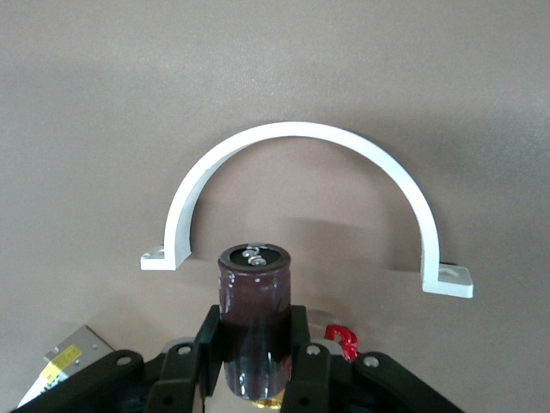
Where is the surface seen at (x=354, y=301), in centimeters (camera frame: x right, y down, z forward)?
(5.0, 6.0, 21.7)

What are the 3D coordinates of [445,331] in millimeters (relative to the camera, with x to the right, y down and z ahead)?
(107, 77, 211)

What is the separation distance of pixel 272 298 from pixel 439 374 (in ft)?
0.525

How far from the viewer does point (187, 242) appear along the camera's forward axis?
22.6 centimetres

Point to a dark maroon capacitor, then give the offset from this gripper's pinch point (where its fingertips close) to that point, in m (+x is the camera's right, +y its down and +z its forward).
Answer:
(253, 284), offset (0.001, -0.034, -0.037)

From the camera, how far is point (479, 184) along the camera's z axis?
184 millimetres

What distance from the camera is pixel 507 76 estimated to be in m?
0.168

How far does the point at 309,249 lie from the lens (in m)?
0.214

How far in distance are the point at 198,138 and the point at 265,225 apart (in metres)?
0.070

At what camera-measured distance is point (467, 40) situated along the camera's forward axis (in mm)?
167

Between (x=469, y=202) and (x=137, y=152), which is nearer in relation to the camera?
(x=469, y=202)

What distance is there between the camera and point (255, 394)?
137mm

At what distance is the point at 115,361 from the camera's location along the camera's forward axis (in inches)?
4.25

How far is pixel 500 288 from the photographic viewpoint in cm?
19.7

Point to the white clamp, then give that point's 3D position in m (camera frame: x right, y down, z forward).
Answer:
[300,129], at (0.012, -0.043, 0.176)

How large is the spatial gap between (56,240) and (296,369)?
0.766ft

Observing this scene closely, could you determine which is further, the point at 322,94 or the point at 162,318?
the point at 162,318

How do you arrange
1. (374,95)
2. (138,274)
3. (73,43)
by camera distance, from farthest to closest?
(138,274)
(73,43)
(374,95)

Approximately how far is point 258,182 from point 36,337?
9.79 inches
